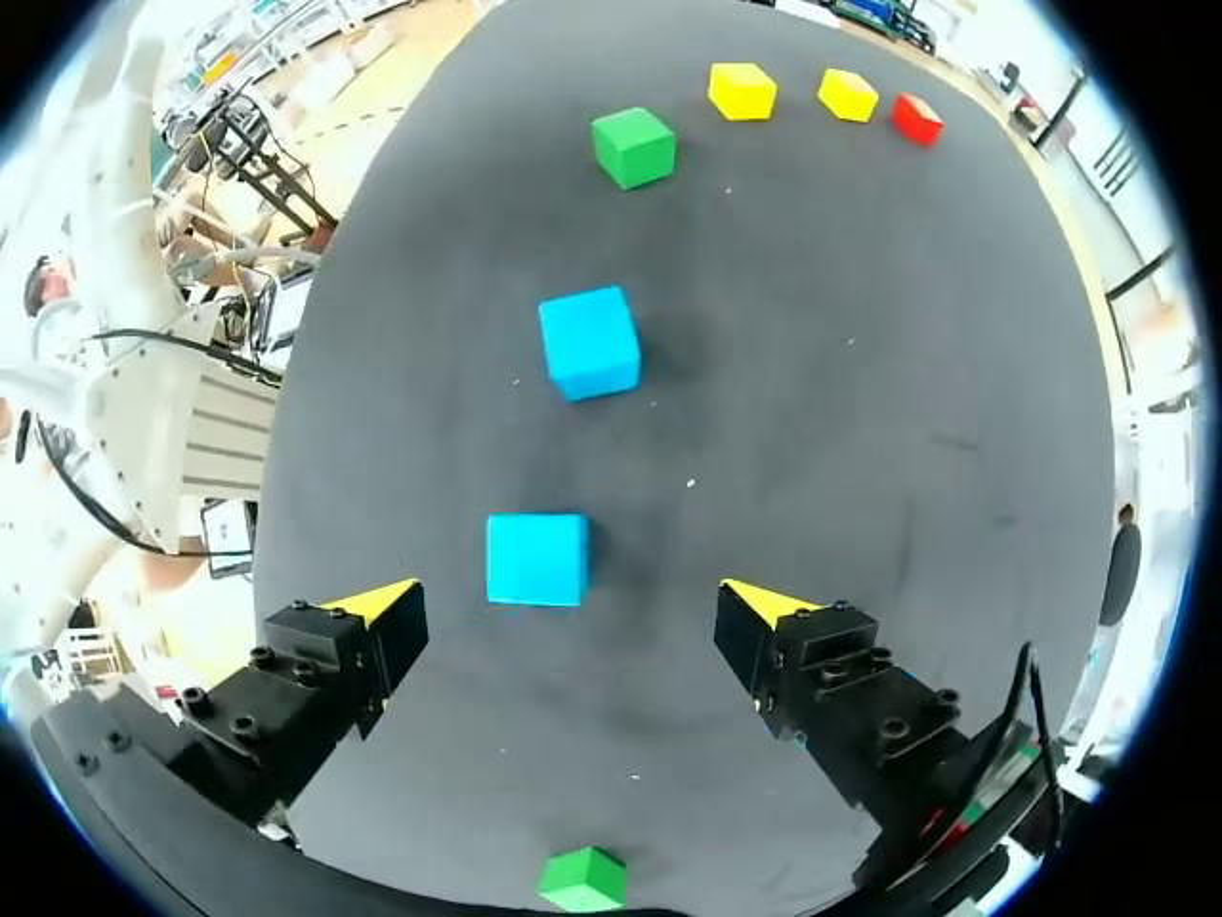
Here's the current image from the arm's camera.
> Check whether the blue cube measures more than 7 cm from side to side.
No
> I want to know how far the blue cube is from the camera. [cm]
12.2 cm
